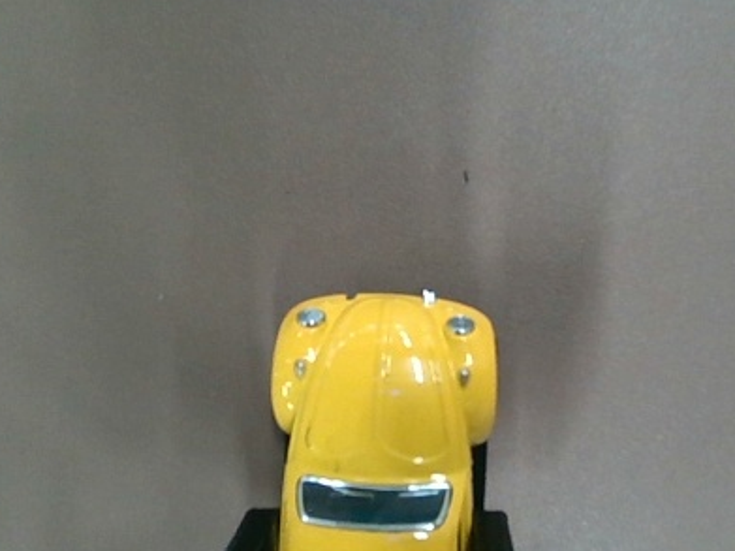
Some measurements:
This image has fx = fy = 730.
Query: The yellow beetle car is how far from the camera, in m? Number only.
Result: 0.141
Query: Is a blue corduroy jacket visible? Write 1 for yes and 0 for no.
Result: 0
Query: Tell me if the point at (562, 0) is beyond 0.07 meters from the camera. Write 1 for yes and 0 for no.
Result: 1
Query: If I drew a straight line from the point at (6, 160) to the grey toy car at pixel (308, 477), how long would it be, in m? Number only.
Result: Grey toy car not visible
